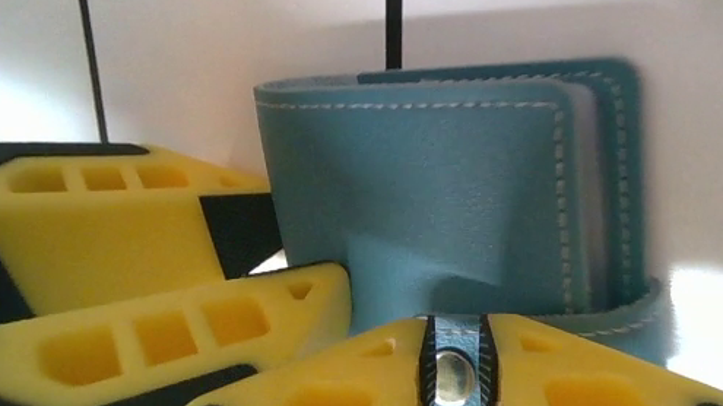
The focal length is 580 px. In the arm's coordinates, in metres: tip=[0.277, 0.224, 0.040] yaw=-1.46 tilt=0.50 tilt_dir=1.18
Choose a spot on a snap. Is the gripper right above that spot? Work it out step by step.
Snap: at (453, 377)
Spot straight below the gripper: (491, 304)
Gap right in the picture ≈ -0.007 m
Gap up in the picture ≈ -0.013 m
Picture right, in the arm's axes = (cos(yaw), sin(yaw)) = (cos(-1.46), sin(-1.46)) = (0.111, -0.994)
Picture up, in the arm's axes = (-sin(yaw), cos(yaw)) = (0.994, 0.111)
Move = gap right × picture right + gap up × picture up = -0.007 × (0.111, -0.994) + (-0.013) × (0.994, 0.111) = (-0.014, 0.006) m
Goal = tip + move = (0.277, 0.224) + (-0.014, 0.006) = (0.263, 0.230) m
Length of the move = √((-0.014)² + 0.006²) = 0.015 m
Lined up (within 0.02 m)? 0.015 < 0.02, so yes
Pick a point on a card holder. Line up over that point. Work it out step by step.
Card holder: at (446, 200)
Spot straight below the gripper: (491, 304)
Gap right in the picture ≈ -0.009 m
Gap up in the picture ≈ 0.019 m
Picture right, in the arm's axes = (cos(yaw), sin(yaw)) = (cos(-1.46), sin(-1.46)) = (0.111, -0.994)
Picture up, in the arm's axes = (-sin(yaw), cos(yaw)) = (0.994, 0.111)
Move = gap right × picture right + gap up × picture up = -0.009 × (0.111, -0.994) + 0.019 × (0.994, 0.111) = (0.018, 0.011) m
Goal = tip + move = (0.277, 0.224) + (0.018, 0.011) = (0.295, 0.235) m
Length of the move = √(0.018² + 0.011²) = 0.021 m
Already lined up (within 0.02 m)? 0.021 ≥ 0.02, so no
